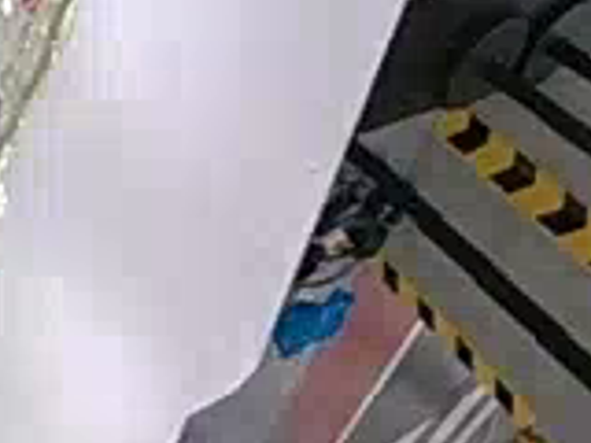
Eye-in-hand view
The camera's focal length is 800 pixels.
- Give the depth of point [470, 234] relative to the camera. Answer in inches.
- 102.9 in.
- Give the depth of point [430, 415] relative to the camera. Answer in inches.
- 247.7 in.
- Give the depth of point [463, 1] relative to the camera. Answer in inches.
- 85.8 in.
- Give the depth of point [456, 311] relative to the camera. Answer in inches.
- 107.5 in.
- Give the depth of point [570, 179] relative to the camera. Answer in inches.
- 97.5 in.
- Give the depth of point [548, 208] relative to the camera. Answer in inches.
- 93.9 in.
